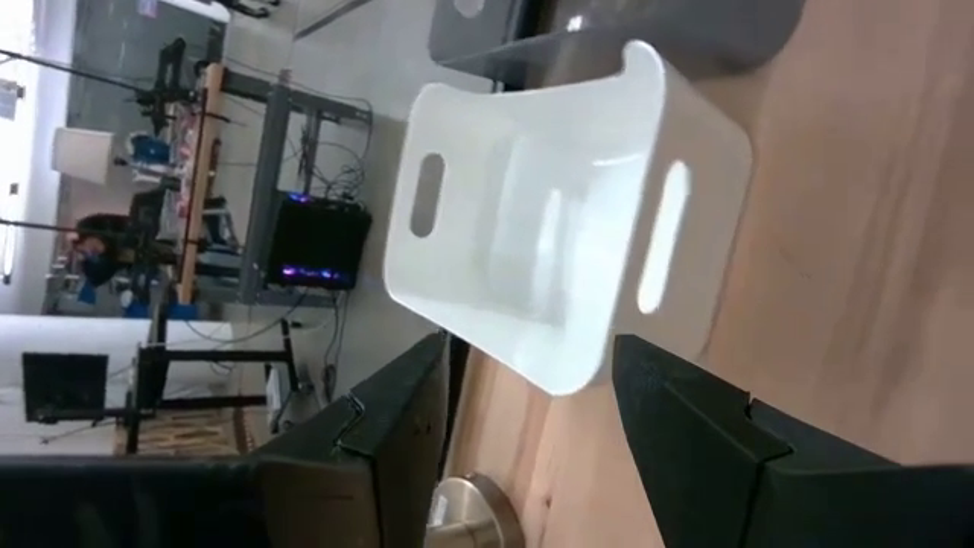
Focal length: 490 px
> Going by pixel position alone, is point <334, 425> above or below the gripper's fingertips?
In the image, point <334, 425> is below the gripper's fingertips.
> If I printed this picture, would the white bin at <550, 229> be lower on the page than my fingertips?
No.
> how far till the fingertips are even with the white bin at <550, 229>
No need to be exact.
22 cm in the pointing direction.
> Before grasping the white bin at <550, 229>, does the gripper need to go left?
No
